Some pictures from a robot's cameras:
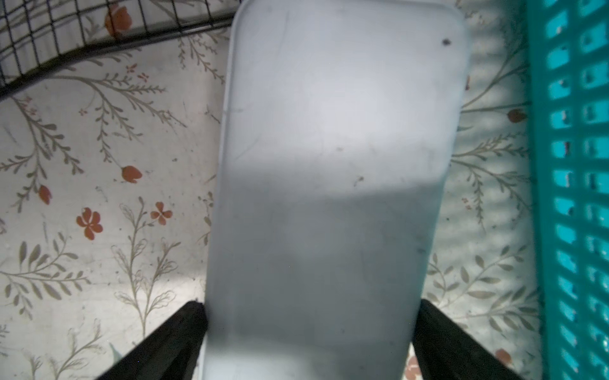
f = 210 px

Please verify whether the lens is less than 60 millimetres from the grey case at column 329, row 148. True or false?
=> false
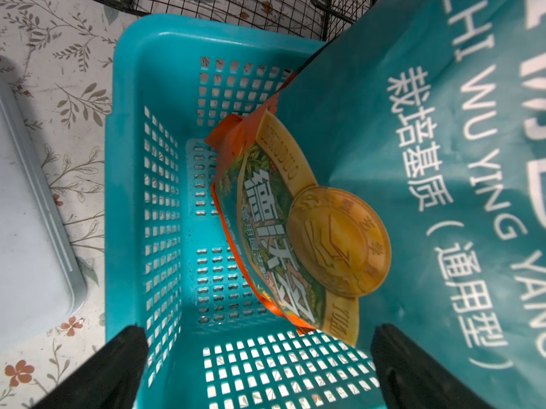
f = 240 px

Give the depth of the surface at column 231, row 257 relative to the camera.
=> 253 millimetres
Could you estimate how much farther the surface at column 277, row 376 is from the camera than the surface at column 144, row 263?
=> 59 millimetres
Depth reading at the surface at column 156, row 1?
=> 239 millimetres
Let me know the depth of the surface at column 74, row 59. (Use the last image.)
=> 211 millimetres
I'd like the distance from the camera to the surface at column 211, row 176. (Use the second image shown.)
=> 248 millimetres
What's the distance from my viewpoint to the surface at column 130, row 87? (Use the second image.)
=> 133 millimetres
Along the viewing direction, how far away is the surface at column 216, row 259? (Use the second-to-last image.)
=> 82 millimetres
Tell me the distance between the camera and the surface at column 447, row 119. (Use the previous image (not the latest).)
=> 76 millimetres
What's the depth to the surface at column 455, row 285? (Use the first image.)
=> 109 millimetres
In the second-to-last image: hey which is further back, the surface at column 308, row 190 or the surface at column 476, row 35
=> the surface at column 476, row 35
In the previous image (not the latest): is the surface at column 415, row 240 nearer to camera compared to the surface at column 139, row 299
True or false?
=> true
